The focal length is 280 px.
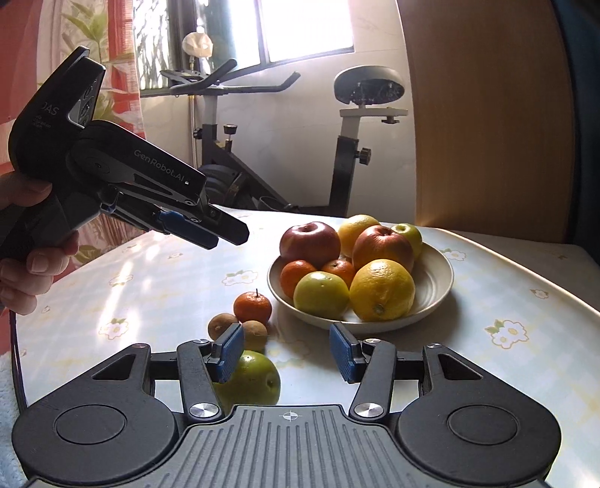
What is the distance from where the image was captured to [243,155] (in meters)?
1.315

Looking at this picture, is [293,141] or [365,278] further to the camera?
[293,141]

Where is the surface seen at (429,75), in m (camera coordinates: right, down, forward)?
(0.234, -0.310, 0.342)

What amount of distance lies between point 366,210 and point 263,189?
43.9cm

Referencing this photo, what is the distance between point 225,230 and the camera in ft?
0.659

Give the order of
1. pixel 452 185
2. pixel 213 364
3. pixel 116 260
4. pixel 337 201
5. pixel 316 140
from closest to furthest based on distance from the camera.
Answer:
1. pixel 213 364
2. pixel 452 185
3. pixel 116 260
4. pixel 337 201
5. pixel 316 140

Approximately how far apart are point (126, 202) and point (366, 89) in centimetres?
68.8

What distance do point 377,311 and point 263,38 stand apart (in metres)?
1.480

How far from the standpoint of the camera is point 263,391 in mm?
135

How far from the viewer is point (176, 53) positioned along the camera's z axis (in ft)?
4.091

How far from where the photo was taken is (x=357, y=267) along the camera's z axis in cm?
27.0

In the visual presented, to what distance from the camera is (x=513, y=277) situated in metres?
0.259

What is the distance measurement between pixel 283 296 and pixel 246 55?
148.2 centimetres

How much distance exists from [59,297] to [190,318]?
0.292 meters

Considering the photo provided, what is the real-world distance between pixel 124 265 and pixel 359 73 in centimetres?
68.0

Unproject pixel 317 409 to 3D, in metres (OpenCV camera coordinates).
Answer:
(0.007, 0.033, 0.058)

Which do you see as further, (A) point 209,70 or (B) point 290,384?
(A) point 209,70

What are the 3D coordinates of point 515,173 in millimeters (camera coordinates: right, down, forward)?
(380, -150, 336)

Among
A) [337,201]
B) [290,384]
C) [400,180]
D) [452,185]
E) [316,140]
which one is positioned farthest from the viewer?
[316,140]

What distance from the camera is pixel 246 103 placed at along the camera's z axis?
117.7cm

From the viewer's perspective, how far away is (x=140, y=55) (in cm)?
105.9

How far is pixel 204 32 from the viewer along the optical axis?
3.941ft

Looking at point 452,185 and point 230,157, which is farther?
point 230,157
